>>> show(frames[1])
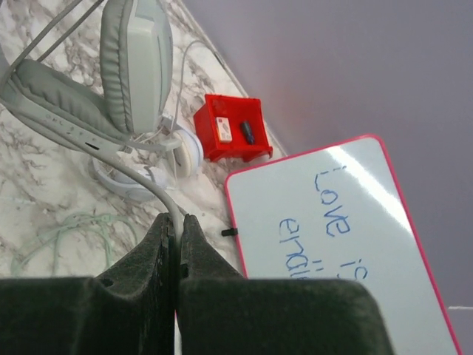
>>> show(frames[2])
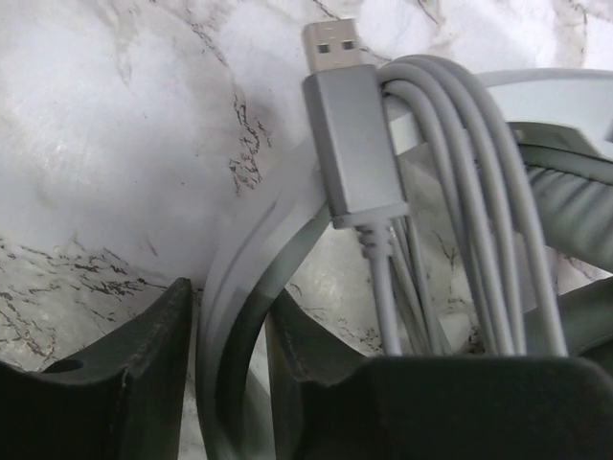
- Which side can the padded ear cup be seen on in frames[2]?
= right
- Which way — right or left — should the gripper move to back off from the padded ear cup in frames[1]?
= right
